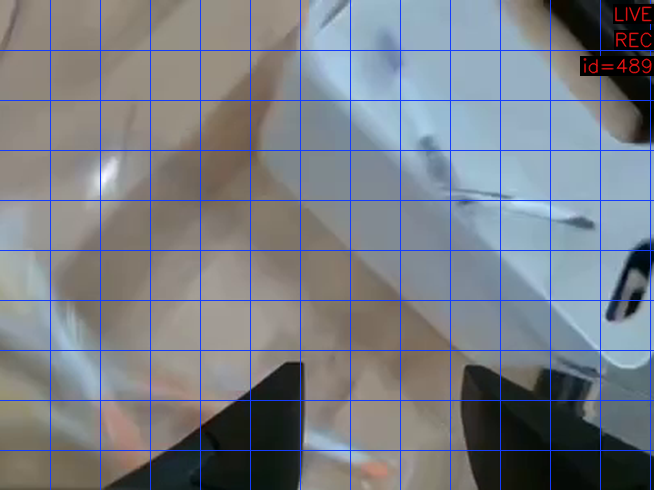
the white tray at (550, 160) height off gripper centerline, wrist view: Up by 22 mm.
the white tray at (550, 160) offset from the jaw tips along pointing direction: 210 mm.
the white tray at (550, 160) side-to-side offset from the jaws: Right by 110 mm.
